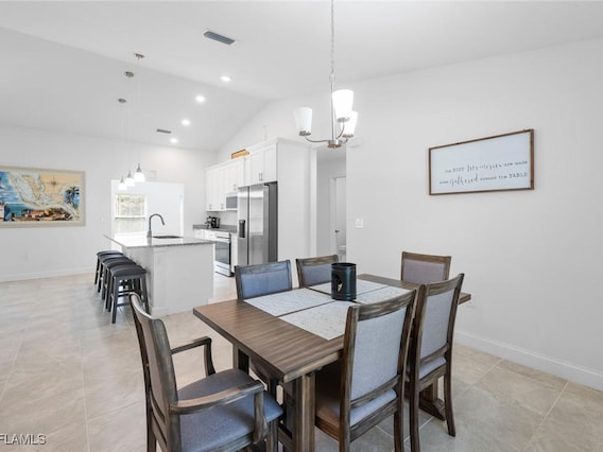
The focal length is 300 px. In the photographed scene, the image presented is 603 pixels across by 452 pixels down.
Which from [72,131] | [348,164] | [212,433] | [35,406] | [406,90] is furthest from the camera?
[72,131]

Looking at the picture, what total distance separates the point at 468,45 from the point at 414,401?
2.84 meters

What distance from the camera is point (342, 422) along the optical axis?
1205 millimetres

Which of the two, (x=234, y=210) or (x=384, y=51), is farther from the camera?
(x=234, y=210)

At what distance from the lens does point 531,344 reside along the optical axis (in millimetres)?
2484

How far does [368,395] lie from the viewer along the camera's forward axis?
1277mm

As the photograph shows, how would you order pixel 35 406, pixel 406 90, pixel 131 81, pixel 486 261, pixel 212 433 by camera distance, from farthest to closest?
pixel 131 81 → pixel 406 90 → pixel 486 261 → pixel 35 406 → pixel 212 433

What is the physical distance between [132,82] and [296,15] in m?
3.35

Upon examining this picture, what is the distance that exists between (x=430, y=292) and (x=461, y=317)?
1.90 m

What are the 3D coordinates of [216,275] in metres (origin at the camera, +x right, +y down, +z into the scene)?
(-1.83, 1.06, 6.44)

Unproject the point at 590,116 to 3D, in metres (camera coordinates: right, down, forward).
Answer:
(2.19, -0.83, 2.16)

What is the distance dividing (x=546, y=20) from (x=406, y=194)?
1.78 m

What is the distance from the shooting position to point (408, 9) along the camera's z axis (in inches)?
88.3

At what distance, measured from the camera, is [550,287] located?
238cm

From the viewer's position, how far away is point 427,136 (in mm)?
3116

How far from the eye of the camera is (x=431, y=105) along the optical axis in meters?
3.07

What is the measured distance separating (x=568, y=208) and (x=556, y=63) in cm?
117

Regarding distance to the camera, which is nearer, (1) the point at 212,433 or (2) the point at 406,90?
(1) the point at 212,433

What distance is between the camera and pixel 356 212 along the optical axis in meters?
3.82

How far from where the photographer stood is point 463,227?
2881 millimetres

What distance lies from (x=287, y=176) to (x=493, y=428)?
12.8ft

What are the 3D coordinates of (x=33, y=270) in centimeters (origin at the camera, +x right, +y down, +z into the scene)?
(-508, 83, 581)

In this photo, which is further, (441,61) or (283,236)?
(283,236)
